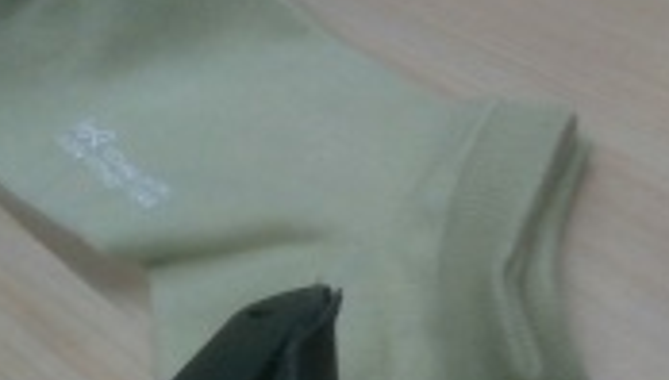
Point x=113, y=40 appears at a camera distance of 229 mm.
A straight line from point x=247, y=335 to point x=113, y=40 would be 157 mm long.
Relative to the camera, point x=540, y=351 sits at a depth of 149 mm.
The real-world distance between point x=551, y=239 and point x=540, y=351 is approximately 27 mm.
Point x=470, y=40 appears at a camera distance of 216 mm.
